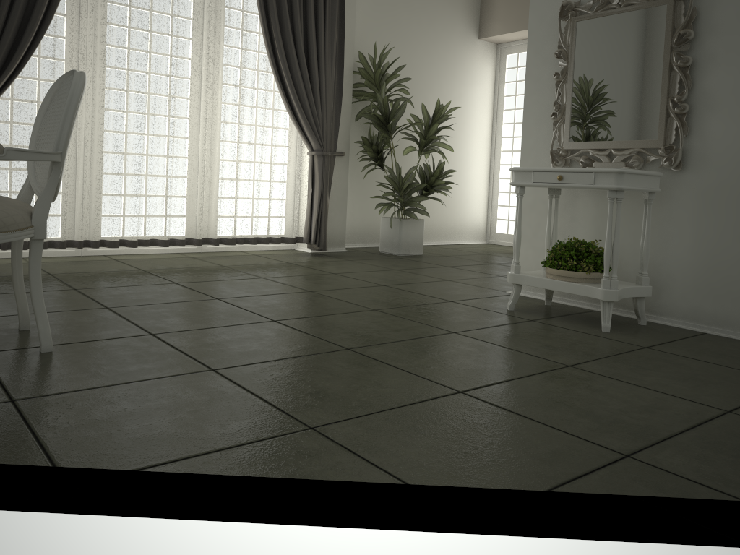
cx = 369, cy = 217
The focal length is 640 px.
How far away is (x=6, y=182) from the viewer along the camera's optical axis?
437 cm

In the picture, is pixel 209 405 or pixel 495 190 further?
pixel 495 190

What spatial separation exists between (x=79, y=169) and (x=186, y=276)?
1.27 m

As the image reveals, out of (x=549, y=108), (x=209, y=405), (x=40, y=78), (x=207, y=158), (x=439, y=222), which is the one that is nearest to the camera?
(x=209, y=405)

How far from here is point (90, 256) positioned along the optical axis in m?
5.05

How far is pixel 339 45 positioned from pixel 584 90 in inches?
110

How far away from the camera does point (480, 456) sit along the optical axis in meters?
1.60

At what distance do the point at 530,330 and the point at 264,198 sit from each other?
3173mm

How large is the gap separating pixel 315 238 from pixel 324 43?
174 cm

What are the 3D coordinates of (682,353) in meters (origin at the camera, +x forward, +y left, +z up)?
(2.77, -1.36, -0.59)

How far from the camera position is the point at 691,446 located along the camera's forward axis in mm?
1724

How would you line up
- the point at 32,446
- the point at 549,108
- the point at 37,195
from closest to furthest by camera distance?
1. the point at 32,446
2. the point at 37,195
3. the point at 549,108

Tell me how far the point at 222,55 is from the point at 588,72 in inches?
118

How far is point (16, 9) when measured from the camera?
4166mm

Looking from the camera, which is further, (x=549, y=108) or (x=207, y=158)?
(x=207, y=158)

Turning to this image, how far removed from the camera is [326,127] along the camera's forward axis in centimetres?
579

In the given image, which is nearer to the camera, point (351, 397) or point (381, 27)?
point (351, 397)

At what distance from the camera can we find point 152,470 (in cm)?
144

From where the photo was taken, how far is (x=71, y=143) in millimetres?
4677

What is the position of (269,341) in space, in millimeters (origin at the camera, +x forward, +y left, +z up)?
(2640, 414, -514)

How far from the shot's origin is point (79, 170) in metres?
4.71

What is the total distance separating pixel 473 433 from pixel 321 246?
13.3 ft

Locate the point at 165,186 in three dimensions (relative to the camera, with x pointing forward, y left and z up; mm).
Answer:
(5047, 1615, 246)
